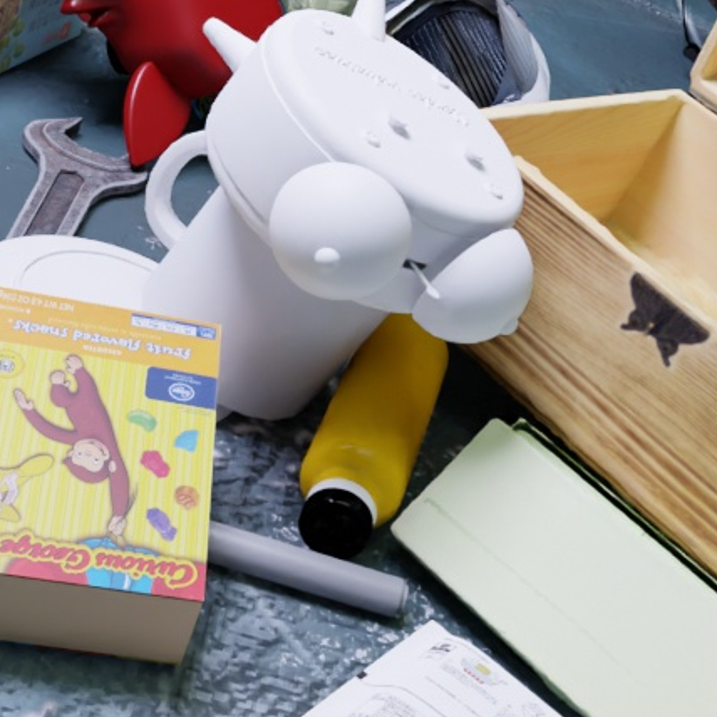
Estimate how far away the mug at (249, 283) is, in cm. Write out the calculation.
Opposite edges: (149, 175), (339, 371)
True size ≈ 11.9 cm
Size in pixels = √((339 − 149)² + (371 − 175)²) = 273 px
Focal length ≈ 1540 px
Depth = focal length × true size / size in pixels = 1540 × 11.9 / 273 = 67.1 cm
